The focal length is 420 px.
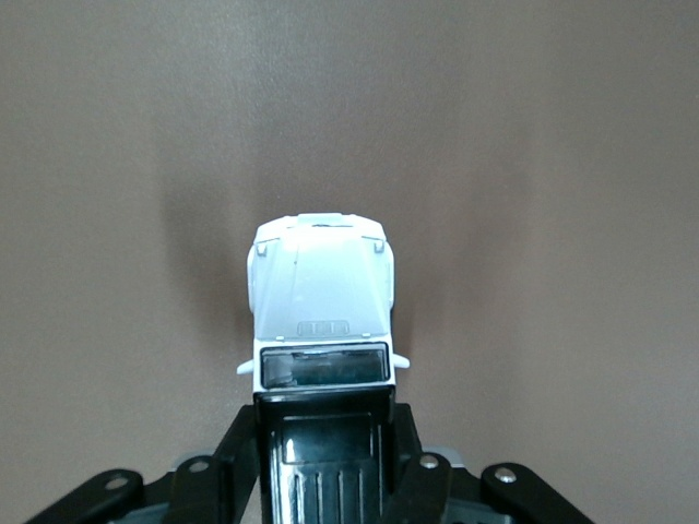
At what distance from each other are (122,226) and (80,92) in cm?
5.0

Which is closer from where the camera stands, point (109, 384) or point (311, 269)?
point (311, 269)

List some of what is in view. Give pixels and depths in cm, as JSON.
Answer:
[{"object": "white jeep toy", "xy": [321, 310], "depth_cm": 13.6}]

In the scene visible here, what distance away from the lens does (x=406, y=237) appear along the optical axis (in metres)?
0.172

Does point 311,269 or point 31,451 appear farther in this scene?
point 31,451

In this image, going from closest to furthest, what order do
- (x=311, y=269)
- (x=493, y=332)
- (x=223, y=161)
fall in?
1. (x=311, y=269)
2. (x=223, y=161)
3. (x=493, y=332)

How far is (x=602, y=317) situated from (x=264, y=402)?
0.149m

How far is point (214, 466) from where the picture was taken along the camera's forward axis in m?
0.116

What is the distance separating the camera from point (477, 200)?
0.172 m

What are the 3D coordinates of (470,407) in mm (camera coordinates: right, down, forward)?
(52, 62, 186)

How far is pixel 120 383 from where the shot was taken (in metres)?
0.171

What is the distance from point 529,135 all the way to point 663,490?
18.0cm

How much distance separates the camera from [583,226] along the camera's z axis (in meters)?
0.178

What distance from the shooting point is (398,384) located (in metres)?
0.181

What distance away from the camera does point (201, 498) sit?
96mm

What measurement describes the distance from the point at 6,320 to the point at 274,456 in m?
0.122

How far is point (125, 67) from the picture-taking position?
0.153 meters

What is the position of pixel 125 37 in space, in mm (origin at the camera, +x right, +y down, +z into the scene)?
(-82, -83, 152)
